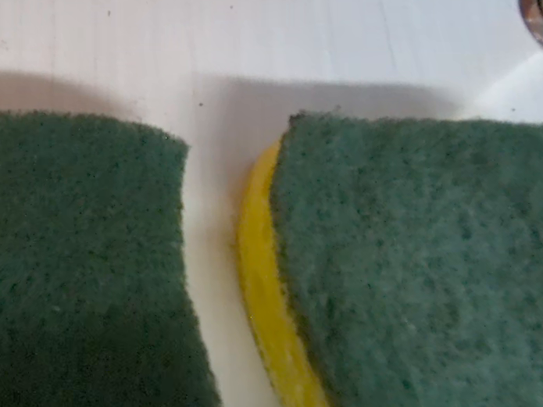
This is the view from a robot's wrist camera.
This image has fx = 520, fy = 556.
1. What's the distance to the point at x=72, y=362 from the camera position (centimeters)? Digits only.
8.1
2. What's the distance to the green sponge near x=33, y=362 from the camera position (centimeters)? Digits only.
7.8
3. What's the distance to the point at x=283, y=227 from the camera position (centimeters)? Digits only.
11.3
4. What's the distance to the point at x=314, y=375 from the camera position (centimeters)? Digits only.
10.9
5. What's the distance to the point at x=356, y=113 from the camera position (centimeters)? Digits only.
16.2
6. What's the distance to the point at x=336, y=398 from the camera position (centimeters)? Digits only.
10.6
